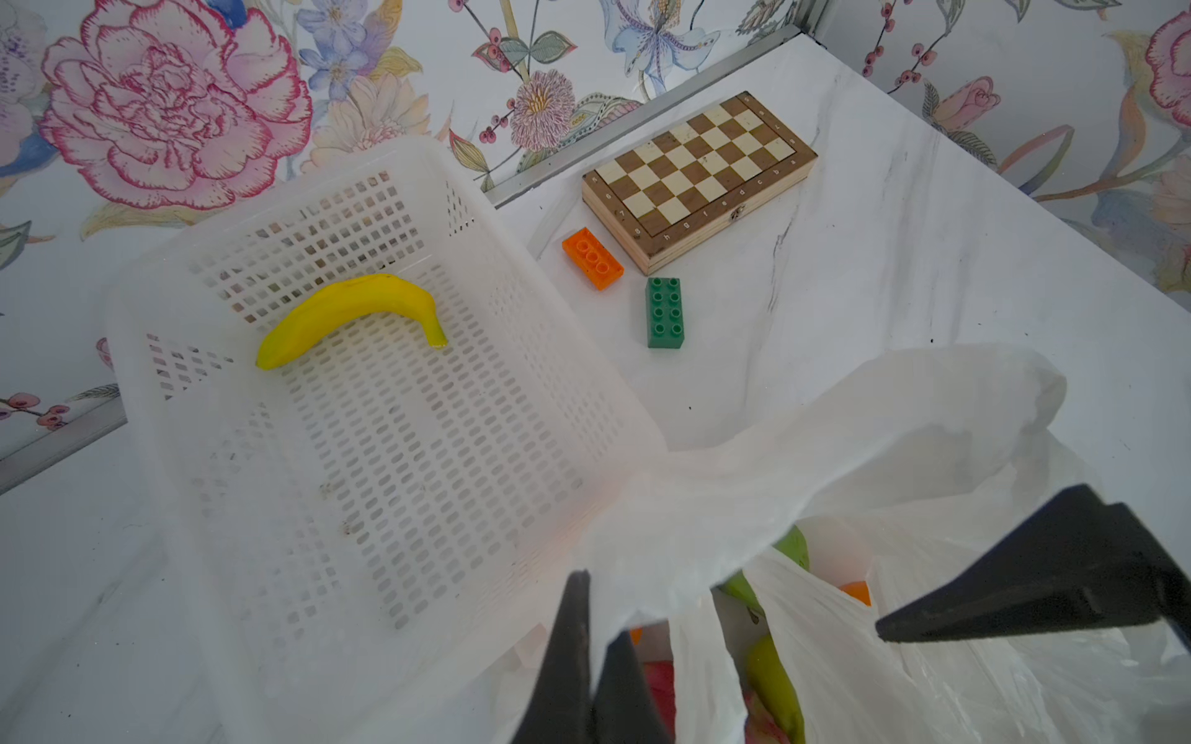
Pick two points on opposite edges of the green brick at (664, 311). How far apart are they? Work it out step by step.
Physical span ≈ 6.8 cm
Edge pixels: (664, 277), (666, 348)
Span in pixels = √((666 - 664)² + (348 - 277)²) = 71 px
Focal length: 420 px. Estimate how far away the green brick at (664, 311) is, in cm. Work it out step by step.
Distance from the camera = focal length × physical span / span in pixels = 420 × 6.8 / 71 = 40.2 cm
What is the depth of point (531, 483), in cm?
34.9
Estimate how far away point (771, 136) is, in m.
0.476
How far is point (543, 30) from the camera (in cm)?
41.7
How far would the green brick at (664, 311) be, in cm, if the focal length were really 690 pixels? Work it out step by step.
Distance from the camera = focal length × physical span / span in pixels = 690 × 6.8 / 71 = 66.1 cm
